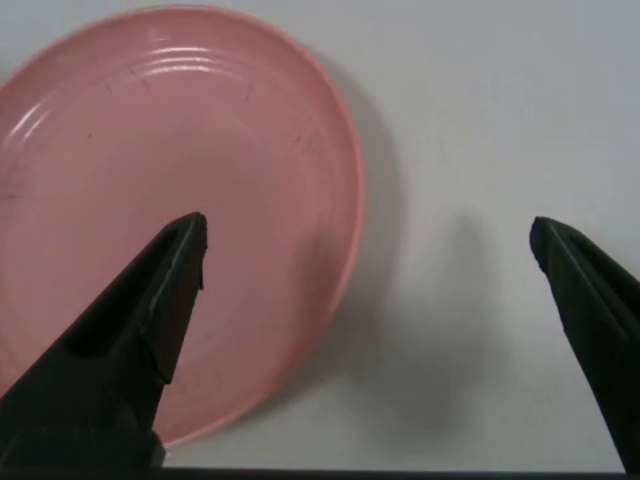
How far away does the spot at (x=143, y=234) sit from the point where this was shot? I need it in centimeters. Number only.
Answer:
22.1
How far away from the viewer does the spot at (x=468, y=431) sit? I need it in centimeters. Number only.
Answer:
17.5
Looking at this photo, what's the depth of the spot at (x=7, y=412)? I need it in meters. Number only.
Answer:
0.068
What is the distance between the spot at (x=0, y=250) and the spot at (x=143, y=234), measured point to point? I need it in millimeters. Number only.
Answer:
74
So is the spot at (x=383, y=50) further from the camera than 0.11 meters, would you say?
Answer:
yes
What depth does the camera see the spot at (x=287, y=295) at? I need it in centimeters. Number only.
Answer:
19.6
